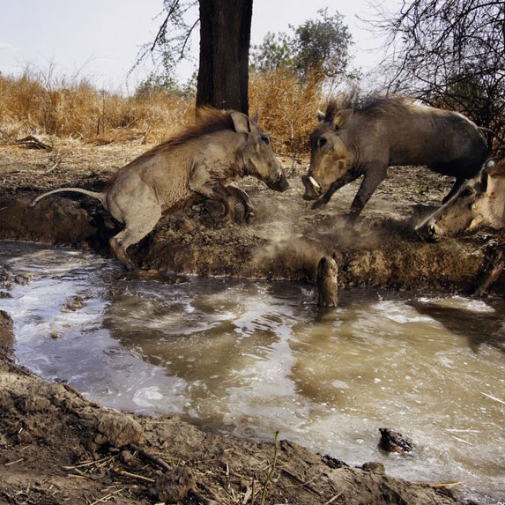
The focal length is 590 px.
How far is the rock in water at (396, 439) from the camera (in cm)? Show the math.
Edges: (378, 431), (414, 446)
True size ≈ 16.6 cm
Size in the image = √((414 − 378)² + (446 − 431)²) = 39 px
Distance = focal length × true size ÷ size in the image = 590 × 16.6 ÷ 39 = 251.1 cm
